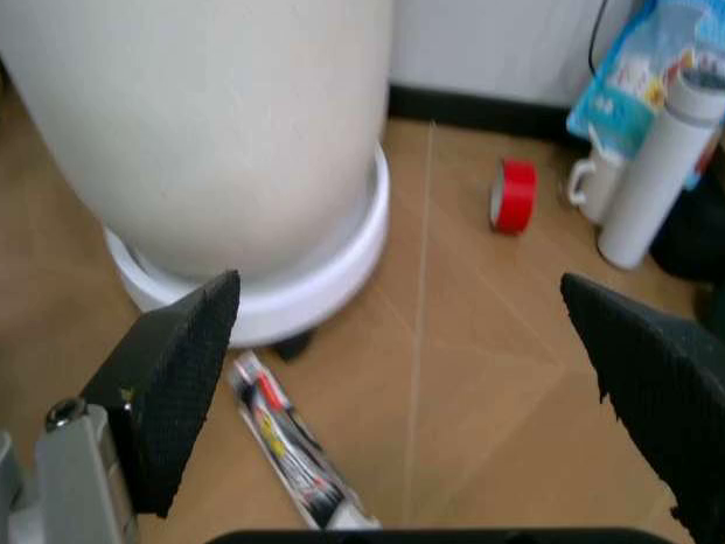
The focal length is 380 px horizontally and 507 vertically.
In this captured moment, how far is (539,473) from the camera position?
43.8cm

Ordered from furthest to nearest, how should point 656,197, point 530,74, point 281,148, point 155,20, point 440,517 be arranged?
point 530,74 → point 656,197 → point 440,517 → point 281,148 → point 155,20

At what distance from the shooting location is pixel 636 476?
439mm

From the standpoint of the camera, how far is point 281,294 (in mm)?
432

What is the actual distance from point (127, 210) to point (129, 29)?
137mm

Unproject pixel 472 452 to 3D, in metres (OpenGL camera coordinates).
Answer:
(0.131, -0.162, -0.449)

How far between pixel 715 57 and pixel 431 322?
0.51 m

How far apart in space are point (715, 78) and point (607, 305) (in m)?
0.58

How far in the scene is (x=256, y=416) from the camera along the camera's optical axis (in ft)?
1.38

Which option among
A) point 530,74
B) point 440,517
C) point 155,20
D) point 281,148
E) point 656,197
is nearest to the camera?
point 155,20

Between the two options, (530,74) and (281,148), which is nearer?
(281,148)

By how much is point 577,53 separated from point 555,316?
0.42 metres

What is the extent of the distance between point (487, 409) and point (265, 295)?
29.5cm

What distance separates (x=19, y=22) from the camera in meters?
0.27

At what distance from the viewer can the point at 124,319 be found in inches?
21.09

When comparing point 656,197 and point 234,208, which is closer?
point 234,208

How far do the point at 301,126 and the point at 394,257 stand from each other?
1.030ft

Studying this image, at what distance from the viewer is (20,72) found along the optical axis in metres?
0.30

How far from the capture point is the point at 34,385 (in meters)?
0.48

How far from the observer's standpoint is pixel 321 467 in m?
0.40

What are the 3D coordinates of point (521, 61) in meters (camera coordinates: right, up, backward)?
(0.315, 0.314, -0.750)

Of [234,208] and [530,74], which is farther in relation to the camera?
[530,74]

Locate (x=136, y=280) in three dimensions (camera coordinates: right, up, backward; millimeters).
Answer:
(-262, -8, -431)
